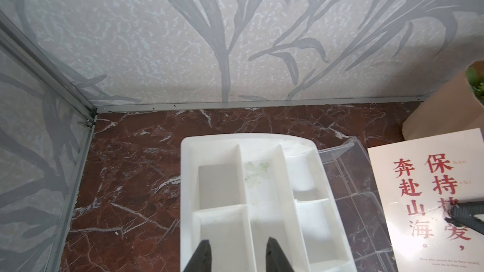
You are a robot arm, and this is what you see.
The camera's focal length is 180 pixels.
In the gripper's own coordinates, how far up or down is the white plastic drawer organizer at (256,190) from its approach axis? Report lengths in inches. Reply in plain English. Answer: The up/down move of the end effector in its own frame that lines it up with the white plastic drawer organizer at (256,190) is 2.5 in down.
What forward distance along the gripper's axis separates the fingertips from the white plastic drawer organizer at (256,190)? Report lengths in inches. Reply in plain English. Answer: To be level with the white plastic drawer organizer at (256,190), the gripper must still advance 4.7 in.
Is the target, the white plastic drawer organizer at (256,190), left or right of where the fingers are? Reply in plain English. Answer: To reach the white plastic drawer organizer at (256,190), the hand has to go right.
